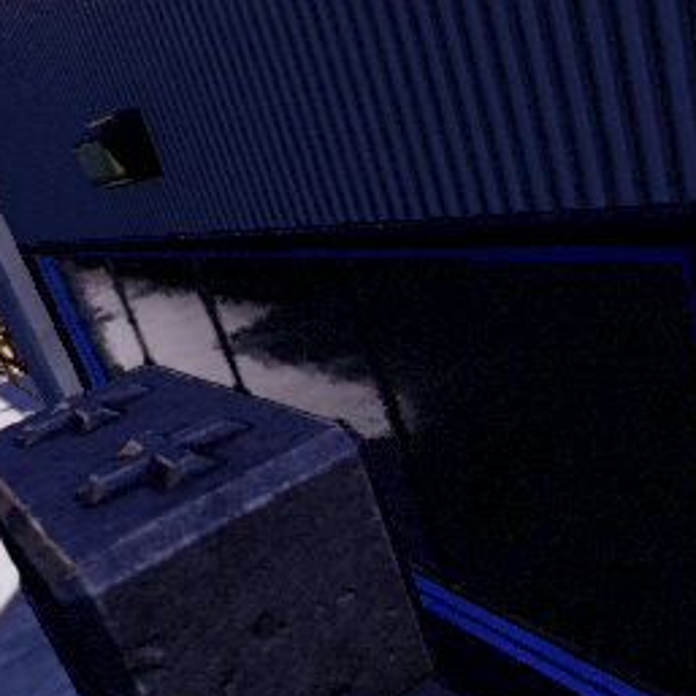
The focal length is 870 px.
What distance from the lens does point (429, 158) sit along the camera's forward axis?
2236 mm

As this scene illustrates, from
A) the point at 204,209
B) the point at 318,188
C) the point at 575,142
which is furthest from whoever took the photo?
the point at 204,209

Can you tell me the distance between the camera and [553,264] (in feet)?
7.15

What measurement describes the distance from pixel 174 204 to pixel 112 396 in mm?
874

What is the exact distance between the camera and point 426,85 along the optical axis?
213 centimetres

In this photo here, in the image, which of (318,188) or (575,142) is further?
(318,188)

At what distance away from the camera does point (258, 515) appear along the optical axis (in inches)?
97.9

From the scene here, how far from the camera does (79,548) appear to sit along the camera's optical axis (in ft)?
7.87

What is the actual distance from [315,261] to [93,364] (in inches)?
170

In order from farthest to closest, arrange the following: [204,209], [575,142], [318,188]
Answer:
[204,209] → [318,188] → [575,142]

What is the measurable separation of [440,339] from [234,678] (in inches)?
47.5

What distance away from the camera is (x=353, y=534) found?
2651 mm

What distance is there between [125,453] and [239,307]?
1273 millimetres

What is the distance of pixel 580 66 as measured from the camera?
5.61 feet

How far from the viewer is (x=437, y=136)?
2176mm

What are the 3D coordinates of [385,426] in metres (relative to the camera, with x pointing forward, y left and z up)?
(3.35, -0.16, -0.32)

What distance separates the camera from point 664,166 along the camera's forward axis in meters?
1.63

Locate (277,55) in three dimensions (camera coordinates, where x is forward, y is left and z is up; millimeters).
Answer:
(2669, 191, 842)

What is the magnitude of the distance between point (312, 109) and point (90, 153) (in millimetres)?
1653

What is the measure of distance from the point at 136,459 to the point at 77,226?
299cm

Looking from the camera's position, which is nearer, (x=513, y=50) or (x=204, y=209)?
(x=513, y=50)

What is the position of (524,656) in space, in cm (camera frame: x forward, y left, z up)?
(292, -63, -110)
